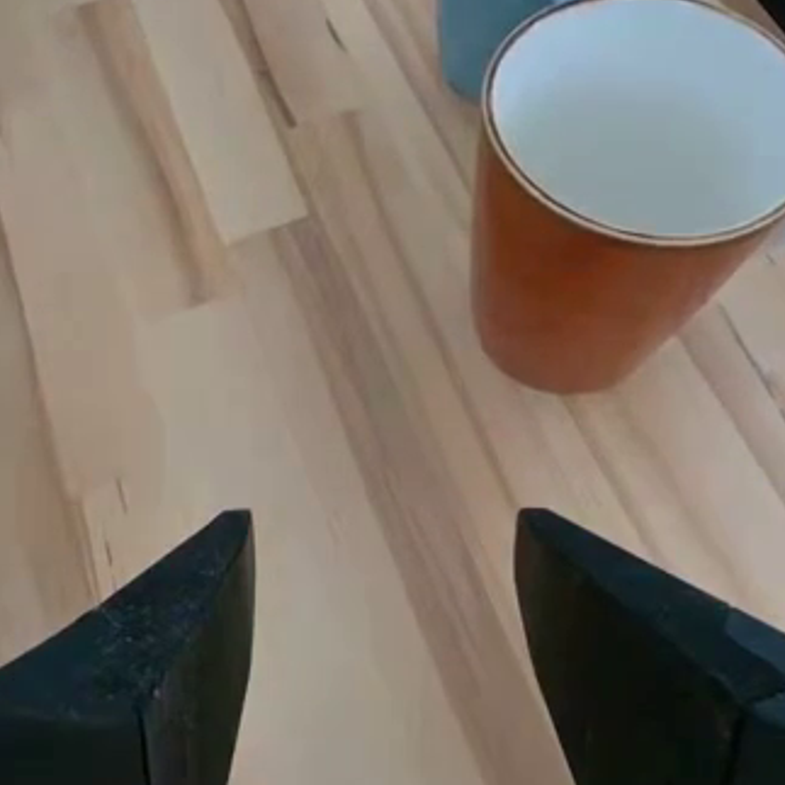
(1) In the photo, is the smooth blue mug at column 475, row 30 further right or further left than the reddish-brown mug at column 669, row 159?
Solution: left
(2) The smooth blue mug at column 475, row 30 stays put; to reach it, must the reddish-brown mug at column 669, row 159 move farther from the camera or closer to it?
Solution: farther
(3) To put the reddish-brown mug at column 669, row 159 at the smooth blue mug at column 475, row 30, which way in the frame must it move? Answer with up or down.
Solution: up
